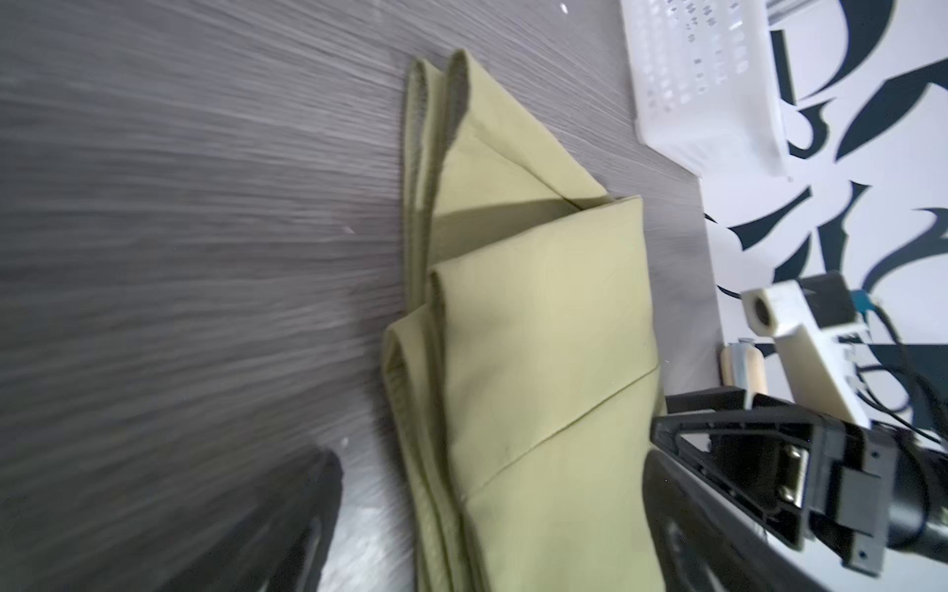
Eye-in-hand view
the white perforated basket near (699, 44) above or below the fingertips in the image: above
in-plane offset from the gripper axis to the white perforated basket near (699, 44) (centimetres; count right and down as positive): (18.0, -13.1)
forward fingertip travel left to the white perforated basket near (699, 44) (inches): 10.3
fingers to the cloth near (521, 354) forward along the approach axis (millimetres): 42
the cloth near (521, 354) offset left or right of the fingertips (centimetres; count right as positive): 1.6
